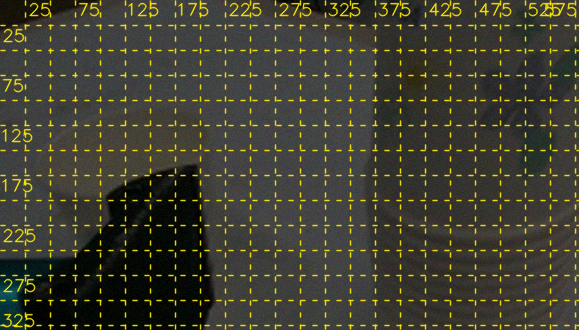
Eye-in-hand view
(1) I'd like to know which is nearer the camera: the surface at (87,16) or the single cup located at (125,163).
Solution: The single cup located at (125,163).
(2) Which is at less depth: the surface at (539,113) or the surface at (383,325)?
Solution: The surface at (539,113).
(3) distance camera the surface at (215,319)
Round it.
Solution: About 30 cm.
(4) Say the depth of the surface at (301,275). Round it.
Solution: About 32 cm.
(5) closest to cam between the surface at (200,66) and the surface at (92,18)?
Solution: The surface at (200,66).
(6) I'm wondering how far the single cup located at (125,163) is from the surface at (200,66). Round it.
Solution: About 26 cm.
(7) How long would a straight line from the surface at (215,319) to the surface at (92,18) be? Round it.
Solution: About 47 cm.
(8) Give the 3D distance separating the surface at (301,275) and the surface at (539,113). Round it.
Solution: About 18 cm.
